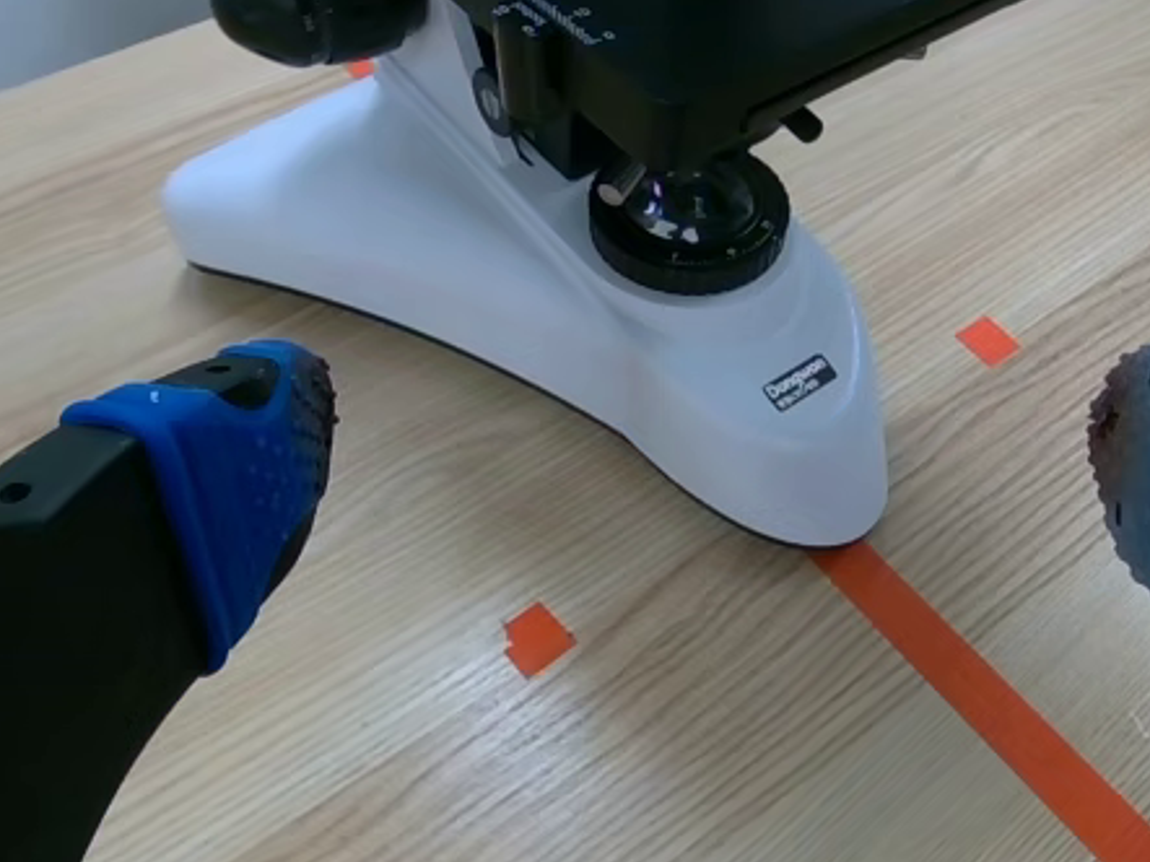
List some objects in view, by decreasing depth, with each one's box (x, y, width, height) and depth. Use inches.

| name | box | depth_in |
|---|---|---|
| orange tape square | [958, 317, 62, 49] | 16.1 |
| orange tape square | [504, 602, 70, 76] | 12.8 |

